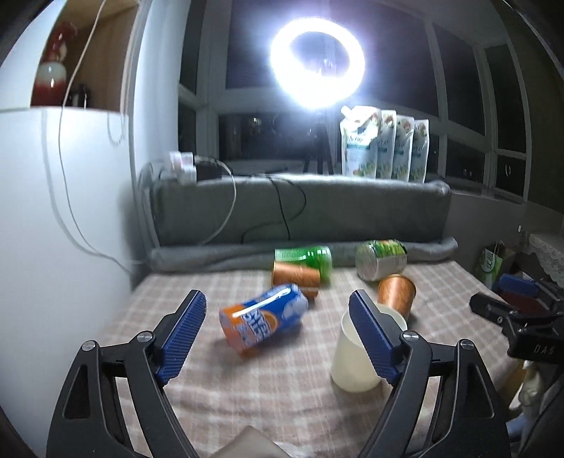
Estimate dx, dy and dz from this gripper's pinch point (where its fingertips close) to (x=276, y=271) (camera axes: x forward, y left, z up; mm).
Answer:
(228, 3, -27)

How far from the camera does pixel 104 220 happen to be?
341 millimetres

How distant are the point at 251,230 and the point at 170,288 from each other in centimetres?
22.3

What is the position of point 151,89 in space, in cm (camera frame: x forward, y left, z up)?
(43.8, 36.2, 41.5)

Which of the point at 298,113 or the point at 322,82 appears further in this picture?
the point at 298,113

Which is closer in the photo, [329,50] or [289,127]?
[329,50]

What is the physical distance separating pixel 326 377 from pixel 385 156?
594mm

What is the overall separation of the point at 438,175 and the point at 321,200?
1.339m

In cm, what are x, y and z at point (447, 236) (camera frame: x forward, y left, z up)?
(52.9, -53.2, -0.5)

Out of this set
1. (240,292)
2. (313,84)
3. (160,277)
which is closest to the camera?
(240,292)

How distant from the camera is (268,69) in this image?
3.157ft

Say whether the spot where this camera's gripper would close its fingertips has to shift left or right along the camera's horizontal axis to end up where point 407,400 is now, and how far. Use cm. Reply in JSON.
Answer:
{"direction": "right", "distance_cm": 3.8}

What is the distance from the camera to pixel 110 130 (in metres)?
0.324

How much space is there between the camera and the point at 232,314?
0.256m

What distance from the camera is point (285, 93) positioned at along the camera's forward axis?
3.311 ft

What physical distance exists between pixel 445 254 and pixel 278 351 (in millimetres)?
513

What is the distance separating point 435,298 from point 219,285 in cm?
44.7

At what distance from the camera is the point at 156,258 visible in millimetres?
438

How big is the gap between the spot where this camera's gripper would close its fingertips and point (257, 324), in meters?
0.153

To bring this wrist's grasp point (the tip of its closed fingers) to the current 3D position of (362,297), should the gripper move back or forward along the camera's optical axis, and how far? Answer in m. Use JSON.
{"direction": "back", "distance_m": 0.029}

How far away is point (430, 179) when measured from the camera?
3.990ft

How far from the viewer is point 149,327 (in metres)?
0.289

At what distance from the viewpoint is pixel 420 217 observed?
19.76 inches

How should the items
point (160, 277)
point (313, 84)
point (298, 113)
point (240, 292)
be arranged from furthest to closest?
point (298, 113) > point (313, 84) > point (160, 277) > point (240, 292)

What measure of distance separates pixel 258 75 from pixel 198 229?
100.4 cm

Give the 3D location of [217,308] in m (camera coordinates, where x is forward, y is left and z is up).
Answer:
(0.351, 0.105, -0.129)
